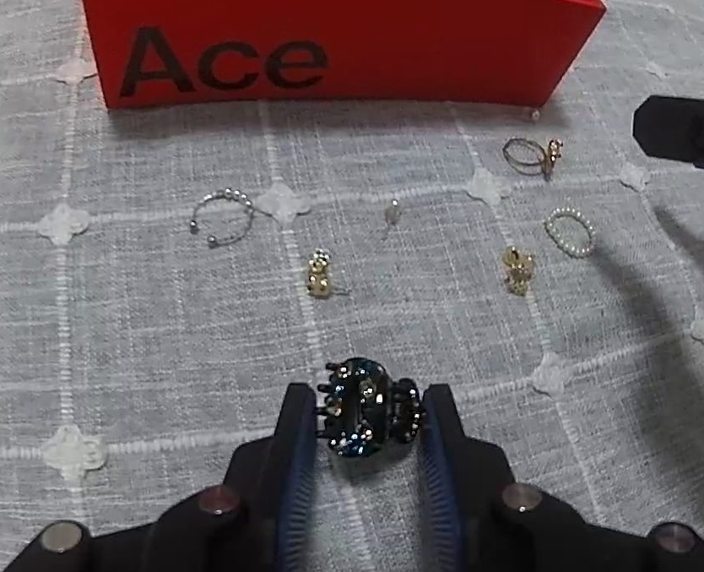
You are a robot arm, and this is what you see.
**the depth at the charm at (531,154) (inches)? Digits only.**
7.4

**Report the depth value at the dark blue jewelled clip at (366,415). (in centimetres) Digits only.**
11.4

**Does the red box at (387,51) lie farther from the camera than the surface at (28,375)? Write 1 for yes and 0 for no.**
1

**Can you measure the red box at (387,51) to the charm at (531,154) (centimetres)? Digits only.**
6.8

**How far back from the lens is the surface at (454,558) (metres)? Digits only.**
0.072

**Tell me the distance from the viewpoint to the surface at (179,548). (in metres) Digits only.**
0.066

